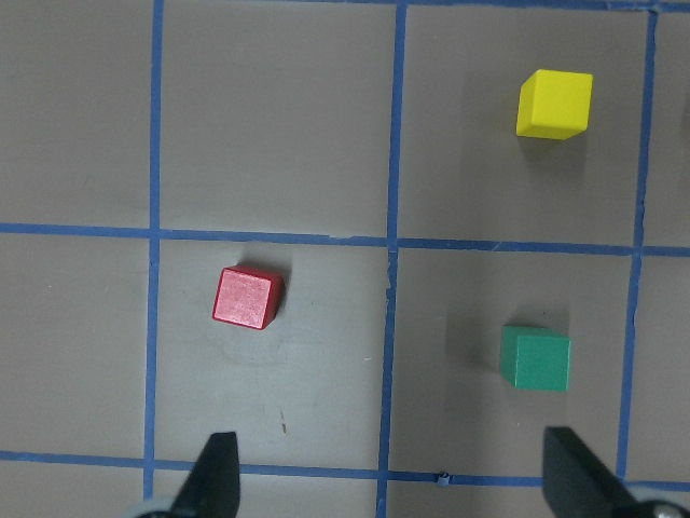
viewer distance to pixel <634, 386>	50.0 centimeters
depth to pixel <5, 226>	50.2 centimeters
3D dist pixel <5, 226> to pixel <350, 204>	34.8 centimeters
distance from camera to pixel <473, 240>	49.5 centimeters
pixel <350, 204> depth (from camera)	49.6 centimeters
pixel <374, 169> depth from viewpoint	49.3 centimeters
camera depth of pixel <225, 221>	49.9 centimeters
